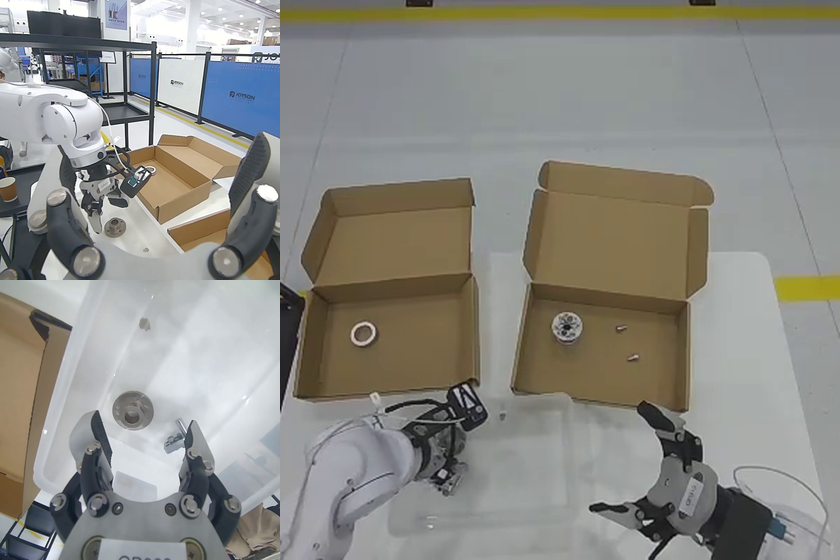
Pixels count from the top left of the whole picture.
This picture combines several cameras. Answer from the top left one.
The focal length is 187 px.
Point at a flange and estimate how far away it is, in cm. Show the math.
Position in the image: (116, 227)
Endpoints: (104, 227), (125, 227)
Size in pixels = 125 − 104 = 21 px
True size ≈ 5.2 cm
Depth = focal length × true size ÷ size in pixels = 187 × 5.2 ÷ 21 = 46.3 cm
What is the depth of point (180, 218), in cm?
51.4
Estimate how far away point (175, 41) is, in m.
5.804
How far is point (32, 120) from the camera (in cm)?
33.6
